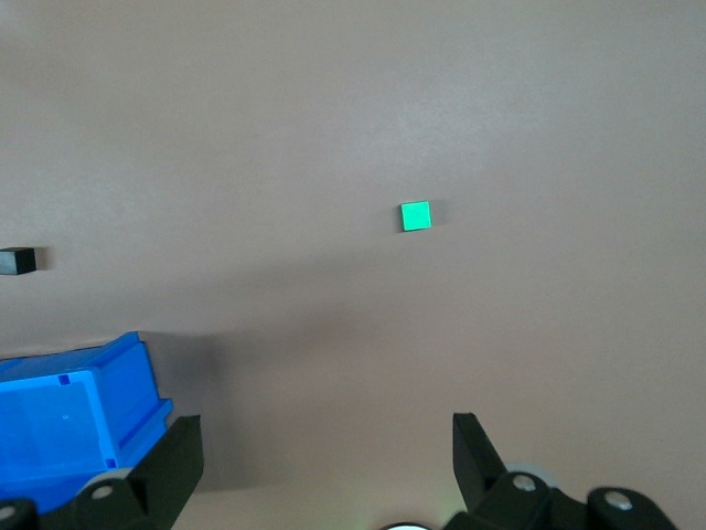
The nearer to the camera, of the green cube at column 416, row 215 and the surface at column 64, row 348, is the green cube at column 416, row 215.
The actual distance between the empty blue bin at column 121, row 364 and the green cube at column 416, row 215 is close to 44.8 cm.
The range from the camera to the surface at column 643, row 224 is 58.4 cm.
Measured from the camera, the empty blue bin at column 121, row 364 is 57.9 cm away.
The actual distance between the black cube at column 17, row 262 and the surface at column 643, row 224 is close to 87.9 cm.
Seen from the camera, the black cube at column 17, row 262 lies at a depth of 59.9 cm.
